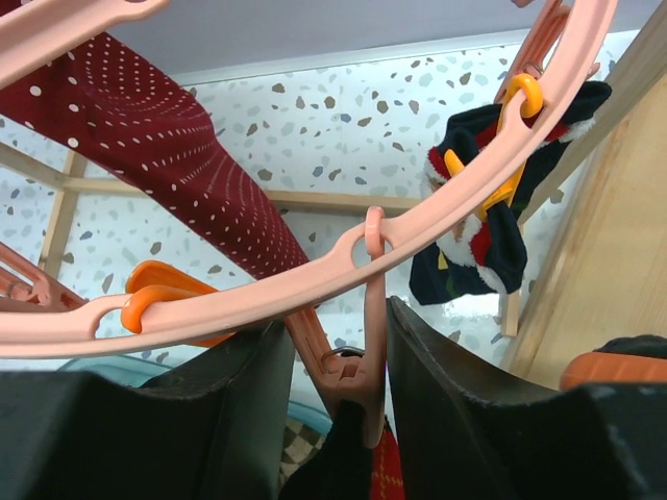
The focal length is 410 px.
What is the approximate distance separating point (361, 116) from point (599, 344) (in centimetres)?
38.7

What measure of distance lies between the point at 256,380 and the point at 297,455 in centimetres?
38.5

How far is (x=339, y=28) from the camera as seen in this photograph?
0.54 meters

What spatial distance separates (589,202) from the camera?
420 millimetres

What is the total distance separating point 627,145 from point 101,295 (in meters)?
0.68

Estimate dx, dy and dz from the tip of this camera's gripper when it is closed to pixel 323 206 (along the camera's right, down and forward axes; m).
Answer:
(-0.021, -0.078, 0.345)

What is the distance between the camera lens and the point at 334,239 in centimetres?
50.6

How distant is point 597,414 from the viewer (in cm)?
3.2

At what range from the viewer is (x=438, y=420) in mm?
65

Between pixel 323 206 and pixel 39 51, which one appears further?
pixel 323 206

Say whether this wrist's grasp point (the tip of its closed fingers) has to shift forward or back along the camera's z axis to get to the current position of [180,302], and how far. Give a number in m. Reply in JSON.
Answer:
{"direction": "back", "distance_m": 0.051}

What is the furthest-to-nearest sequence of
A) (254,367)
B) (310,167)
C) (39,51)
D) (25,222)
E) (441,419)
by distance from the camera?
(25,222)
(310,167)
(39,51)
(254,367)
(441,419)

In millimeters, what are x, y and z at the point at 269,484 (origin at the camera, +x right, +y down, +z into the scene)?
(-17, 55, 98)

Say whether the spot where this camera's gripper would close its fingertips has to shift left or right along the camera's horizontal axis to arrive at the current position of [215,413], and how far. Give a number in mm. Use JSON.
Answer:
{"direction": "left", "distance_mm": 17}

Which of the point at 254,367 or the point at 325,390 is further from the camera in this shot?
the point at 325,390

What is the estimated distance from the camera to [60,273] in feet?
1.83

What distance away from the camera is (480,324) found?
45.8 centimetres

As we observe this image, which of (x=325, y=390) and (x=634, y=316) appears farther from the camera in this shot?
(x=634, y=316)

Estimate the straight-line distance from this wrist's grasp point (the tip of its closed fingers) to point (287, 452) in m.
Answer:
0.33

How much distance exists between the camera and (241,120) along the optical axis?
563mm

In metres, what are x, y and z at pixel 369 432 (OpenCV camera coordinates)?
(0.009, 0.058, 0.135)

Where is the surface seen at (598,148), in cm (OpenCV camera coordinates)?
(29.3, -12.3, 46.2)

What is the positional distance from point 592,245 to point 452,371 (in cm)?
44.0

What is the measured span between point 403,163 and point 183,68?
1.165ft

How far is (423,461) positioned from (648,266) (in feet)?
1.57

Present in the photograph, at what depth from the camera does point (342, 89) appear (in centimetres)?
54.8

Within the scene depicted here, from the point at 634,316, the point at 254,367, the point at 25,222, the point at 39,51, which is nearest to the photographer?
the point at 254,367
